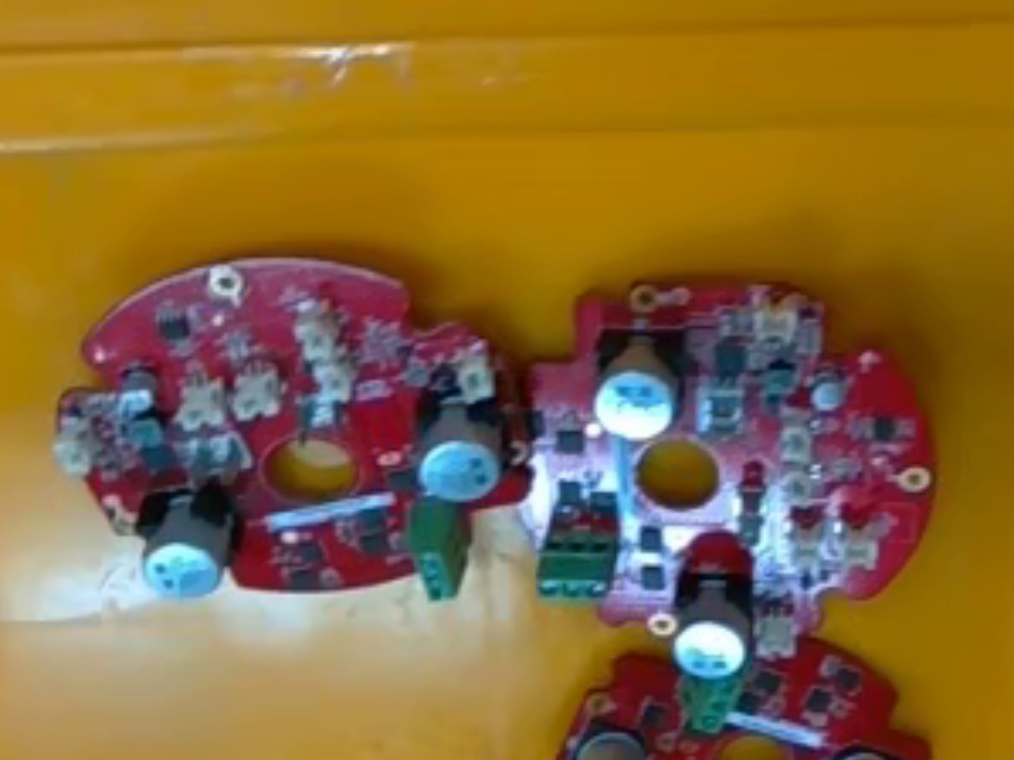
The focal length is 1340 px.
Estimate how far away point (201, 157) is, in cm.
25.5
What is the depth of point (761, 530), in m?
0.289
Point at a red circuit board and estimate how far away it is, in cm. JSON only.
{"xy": [208, 374], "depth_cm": 26.2}
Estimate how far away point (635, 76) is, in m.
0.188
